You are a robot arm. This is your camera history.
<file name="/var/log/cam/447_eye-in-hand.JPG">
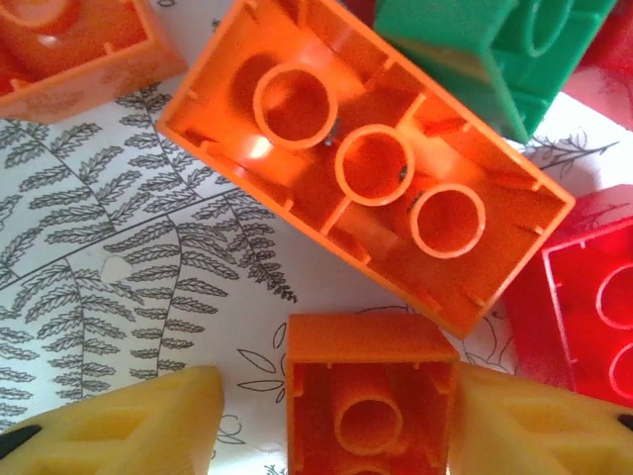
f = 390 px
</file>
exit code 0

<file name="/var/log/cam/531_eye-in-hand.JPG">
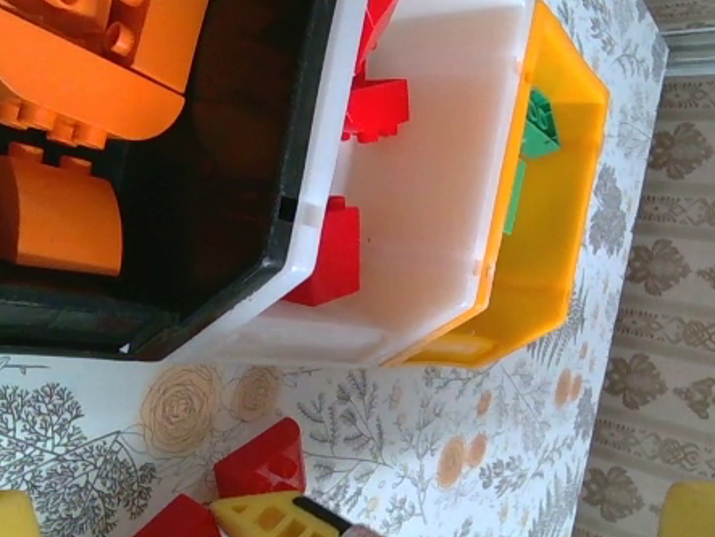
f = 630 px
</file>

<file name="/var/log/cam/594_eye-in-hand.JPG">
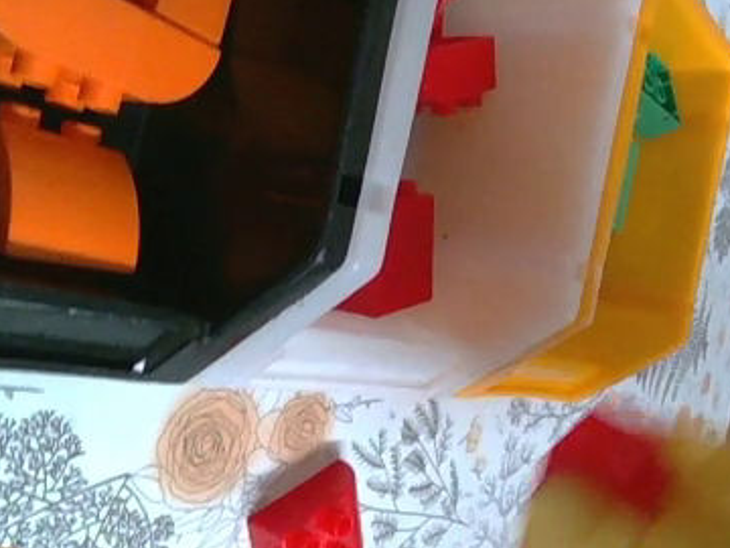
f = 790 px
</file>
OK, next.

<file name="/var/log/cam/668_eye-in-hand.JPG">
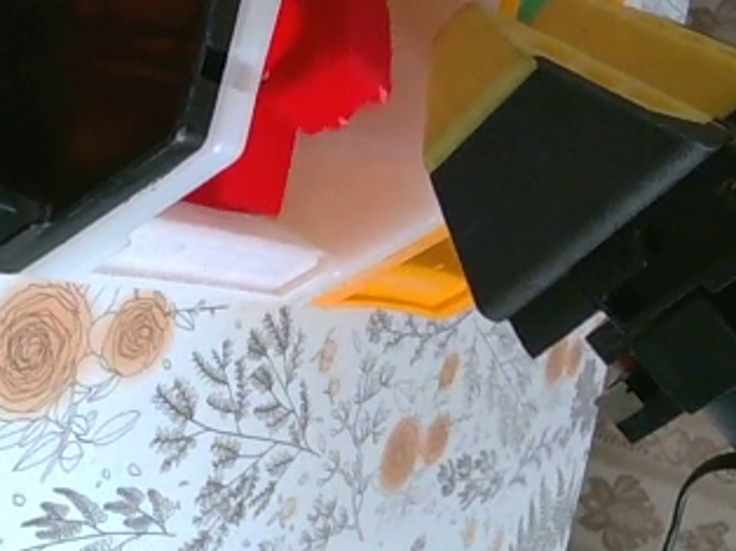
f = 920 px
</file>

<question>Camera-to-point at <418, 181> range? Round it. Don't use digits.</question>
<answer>Twenty-nine centimetres</answer>
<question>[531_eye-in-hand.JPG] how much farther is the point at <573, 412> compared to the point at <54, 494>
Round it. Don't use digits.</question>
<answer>Forty-five centimetres</answer>
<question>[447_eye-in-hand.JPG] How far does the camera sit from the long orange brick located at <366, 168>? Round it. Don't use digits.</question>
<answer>Seven centimetres</answer>
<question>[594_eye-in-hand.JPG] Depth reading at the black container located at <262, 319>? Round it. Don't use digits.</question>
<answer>Nineteen centimetres</answer>
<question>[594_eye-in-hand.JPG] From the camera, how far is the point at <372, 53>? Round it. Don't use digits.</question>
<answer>Eighteen centimetres</answer>
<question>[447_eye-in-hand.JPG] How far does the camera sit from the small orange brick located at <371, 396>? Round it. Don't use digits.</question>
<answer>Seven centimetres</answer>
